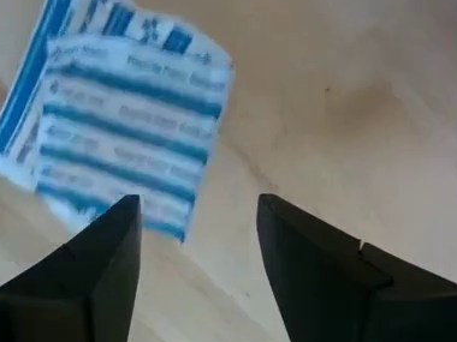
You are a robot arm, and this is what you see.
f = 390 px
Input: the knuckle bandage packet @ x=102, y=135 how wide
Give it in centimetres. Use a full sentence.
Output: Edge to edge, the knuckle bandage packet @ x=102, y=135 spans 7 centimetres.
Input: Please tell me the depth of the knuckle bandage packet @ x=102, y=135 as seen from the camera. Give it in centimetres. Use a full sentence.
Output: The knuckle bandage packet @ x=102, y=135 is at a depth of 13 centimetres.
